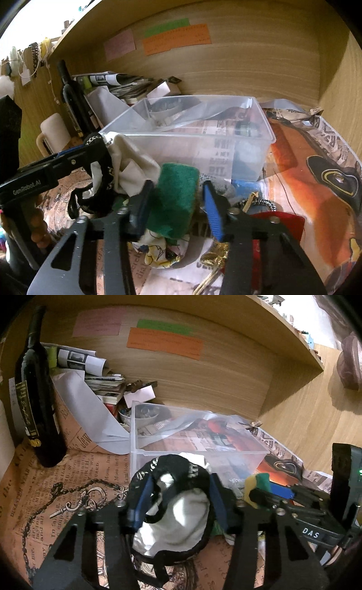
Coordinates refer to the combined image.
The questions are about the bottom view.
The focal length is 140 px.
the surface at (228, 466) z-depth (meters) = 0.222
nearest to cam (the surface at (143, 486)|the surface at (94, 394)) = surface at (143, 486)
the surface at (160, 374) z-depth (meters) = 0.355
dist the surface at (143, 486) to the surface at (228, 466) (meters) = 0.167
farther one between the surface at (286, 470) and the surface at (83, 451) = surface at (286, 470)
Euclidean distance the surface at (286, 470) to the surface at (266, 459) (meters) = 0.082
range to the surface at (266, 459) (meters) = 0.355
